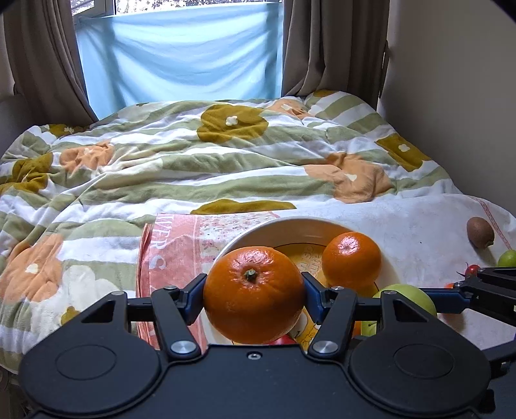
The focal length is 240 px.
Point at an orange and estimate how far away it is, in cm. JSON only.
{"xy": [253, 287], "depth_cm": 11.1}
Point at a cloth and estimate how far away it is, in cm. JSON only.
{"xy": [334, 43], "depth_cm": 87.9}
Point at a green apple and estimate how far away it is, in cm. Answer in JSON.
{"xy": [412, 293], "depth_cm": 13.2}
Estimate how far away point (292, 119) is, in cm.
82.7
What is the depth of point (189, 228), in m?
0.310
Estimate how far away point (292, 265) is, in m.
0.125
